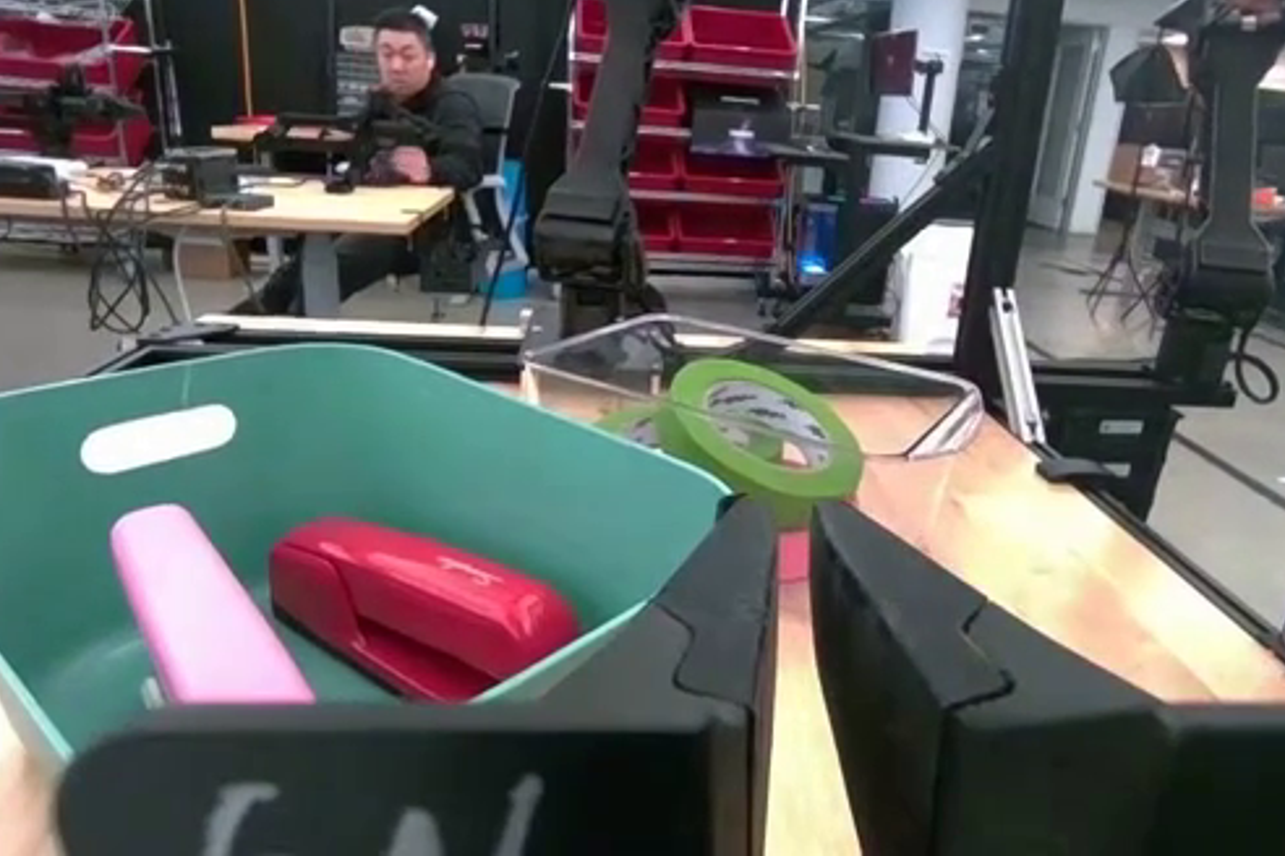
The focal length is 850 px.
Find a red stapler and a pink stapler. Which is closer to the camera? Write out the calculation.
Red stapler: pixel (437, 619), depth ≈ 32.8 cm
Pink stapler: pixel (223, 658), depth ≈ 26.3 cm
Comparison: 26.3 < 32.8
Answer: pink stapler
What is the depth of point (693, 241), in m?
4.57
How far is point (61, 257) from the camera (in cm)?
407.7
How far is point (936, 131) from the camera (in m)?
4.33
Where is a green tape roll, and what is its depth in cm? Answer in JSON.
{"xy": [727, 387], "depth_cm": 51.3}
